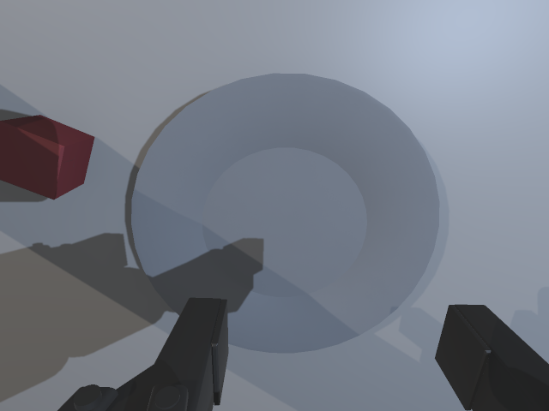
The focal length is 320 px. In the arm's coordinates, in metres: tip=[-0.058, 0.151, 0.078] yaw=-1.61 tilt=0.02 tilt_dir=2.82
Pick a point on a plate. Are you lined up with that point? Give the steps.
Plate: at (286, 211)
Going straight down, the gripper lands at: (304, 200)
Offset right in the picture ≈ -0.011 m
Offset up in the picture ≈ -0.008 m
Picture right, in the arm's axes = (cos(yaw), sin(yaw)) = (cos(-1.61), sin(-1.61)) = (-0.039, -0.999)
Picture up, in the arm's axes = (-sin(yaw), cos(yaw)) = (0.999, -0.039)
Move = offset right * picture right + offset up * picture up = -0.011 * (-0.039, -0.999) + (-0.008) * (0.999, -0.039) = (-0.008, 0.011) m
Goal = tip + move = (-0.058, 0.151) + (-0.008, 0.011) = (-0.066, 0.162) m
Distance to move = sqrt((-0.008)^2 + 0.011^2) = 0.014 m
Lined up (within 0.02 m)? 0.014 < 0.02, so yes
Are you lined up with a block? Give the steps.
Block: at (43, 155)
Going straight down, the gripper lands at: (304, 200)
Offset right in the picture ≈ -0.138 m
Offset up in the picture ≈ 0.031 m
Picture right, in the arm's axes = (cos(yaw), sin(yaw)) = (cos(-1.61), sin(-1.61)) = (-0.039, -0.999)
Picture up, in the arm's axes = (-sin(yaw), cos(yaw)) = (0.999, -0.039)
Move = offset right * picture right + offset up * picture up = -0.138 * (-0.039, -0.999) + 0.031 * (0.999, -0.039) = (0.036, 0.137) m
Goal = tip + move = (-0.058, 0.151) + (0.036, 0.137) = (-0.022, 0.288) m
Distance to move = sqrt(0.036^2 + 0.137^2) = 0.142 m
Lined up (within 0.02 m)? 0.142 >= 0.02, so no
